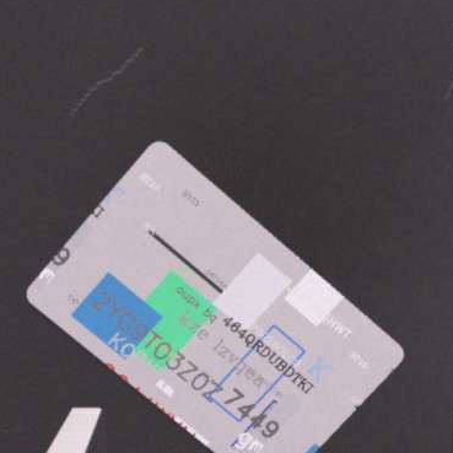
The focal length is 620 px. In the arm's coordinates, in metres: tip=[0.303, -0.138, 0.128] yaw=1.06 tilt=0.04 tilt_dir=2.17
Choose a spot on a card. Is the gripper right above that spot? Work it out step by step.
Card: pixel (214, 319)
Spot straight below the gripper: (256, 330)
Offset right in the image ≈ -0.011 m
Offset up in the image ≈ 0.003 m
Image right, in the arm's axes = (cos(yaw), sin(yaw)) = (cos(1.06), sin(1.06)) = (0.489, 0.872)
Image up, in the arm's axes = (-sin(yaw), cos(yaw)) = (-0.872, 0.489)
Move = offset right × image right + offset up × image up = -0.011 × (0.489, 0.872) + 0.003 × (-0.872, 0.489) = (-0.008, -0.008) m
New position = tip + move = (0.303, -0.138) + (-0.008, -0.008) = (0.295, -0.146) m
Length of the move = √((-0.008)² + (-0.008)²) = 0.011 m
Lined up (within 0.02 m)? 0.011 < 0.02, so yes
